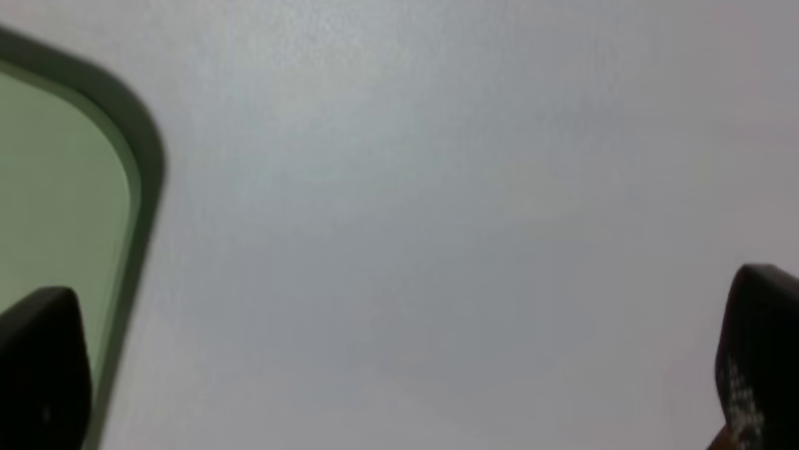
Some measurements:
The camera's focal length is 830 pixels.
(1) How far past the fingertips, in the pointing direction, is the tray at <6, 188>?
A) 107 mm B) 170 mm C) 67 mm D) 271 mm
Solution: B
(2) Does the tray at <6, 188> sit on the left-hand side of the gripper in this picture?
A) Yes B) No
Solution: A
